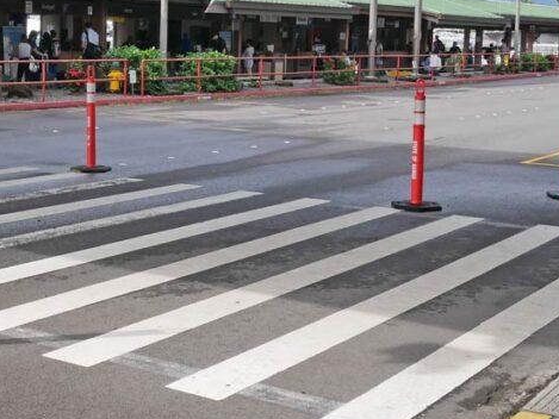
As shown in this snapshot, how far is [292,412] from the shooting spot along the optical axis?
17.6 feet

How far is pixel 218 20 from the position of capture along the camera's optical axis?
1648 inches

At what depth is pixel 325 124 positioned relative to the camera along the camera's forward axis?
73.8ft

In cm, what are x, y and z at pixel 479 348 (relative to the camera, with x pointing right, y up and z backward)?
(120, -83, -663)

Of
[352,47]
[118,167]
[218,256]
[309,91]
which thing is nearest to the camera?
[218,256]

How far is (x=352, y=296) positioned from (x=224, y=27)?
35.5 metres

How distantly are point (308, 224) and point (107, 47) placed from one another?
27505mm

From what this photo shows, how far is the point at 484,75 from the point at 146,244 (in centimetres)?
4286

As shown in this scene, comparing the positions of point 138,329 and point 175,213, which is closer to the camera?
point 138,329

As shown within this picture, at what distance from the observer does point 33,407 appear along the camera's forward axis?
523 cm

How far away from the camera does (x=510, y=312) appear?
24.7 ft

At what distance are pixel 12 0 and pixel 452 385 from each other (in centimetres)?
2928

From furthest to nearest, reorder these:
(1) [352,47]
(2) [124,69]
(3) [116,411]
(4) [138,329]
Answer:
1. (1) [352,47]
2. (2) [124,69]
3. (4) [138,329]
4. (3) [116,411]

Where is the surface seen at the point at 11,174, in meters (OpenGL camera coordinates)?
(-3.41, 0.44, -13.30)

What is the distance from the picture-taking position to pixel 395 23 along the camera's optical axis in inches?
2146

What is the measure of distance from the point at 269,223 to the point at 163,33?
2198cm

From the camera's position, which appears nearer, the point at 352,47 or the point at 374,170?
the point at 374,170

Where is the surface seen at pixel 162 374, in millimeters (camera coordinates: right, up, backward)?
(-639, -901, -5817)

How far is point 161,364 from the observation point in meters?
5.97

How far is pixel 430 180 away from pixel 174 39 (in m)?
27.4

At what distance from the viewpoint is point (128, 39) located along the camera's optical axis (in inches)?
1500

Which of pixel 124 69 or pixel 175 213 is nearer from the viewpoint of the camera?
pixel 175 213

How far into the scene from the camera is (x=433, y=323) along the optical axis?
7160 mm
